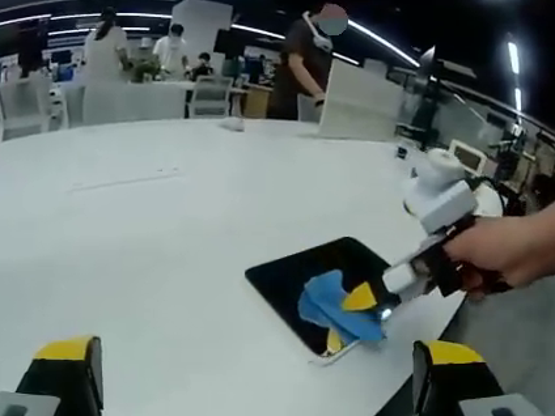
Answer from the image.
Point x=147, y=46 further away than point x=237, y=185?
yes
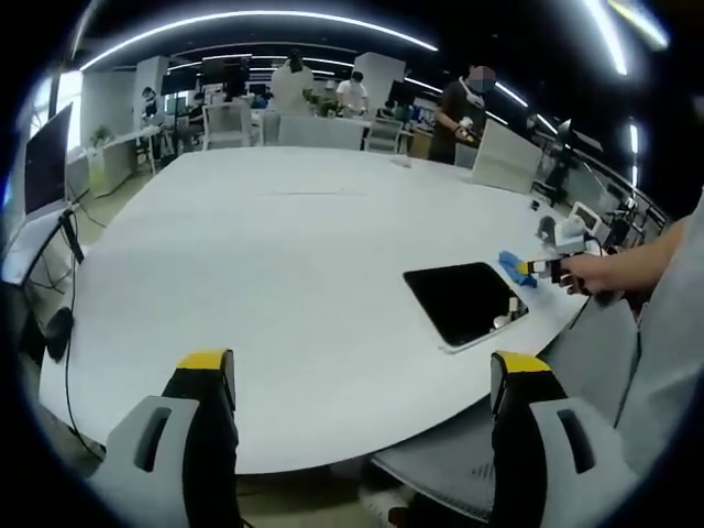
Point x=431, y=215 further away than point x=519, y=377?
yes
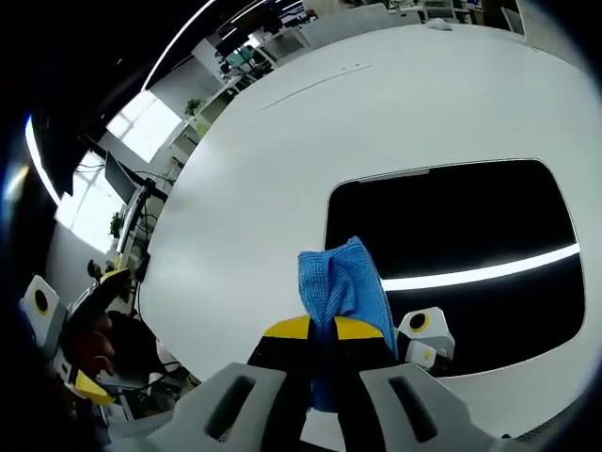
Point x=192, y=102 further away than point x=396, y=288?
yes
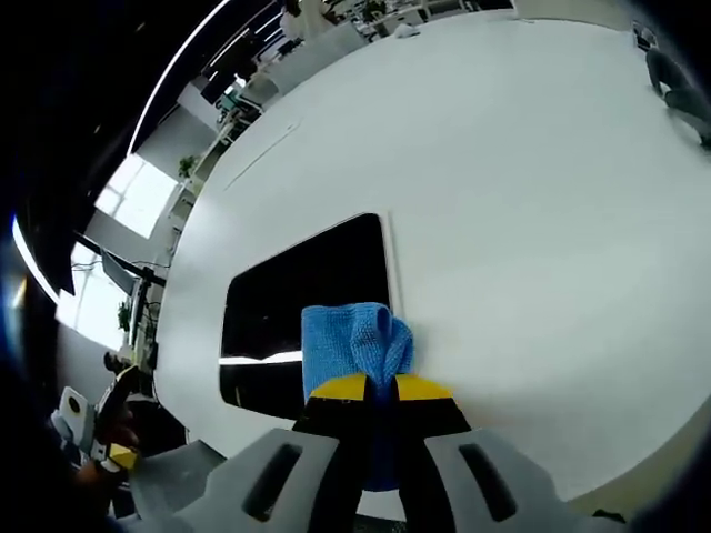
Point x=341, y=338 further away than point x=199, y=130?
no
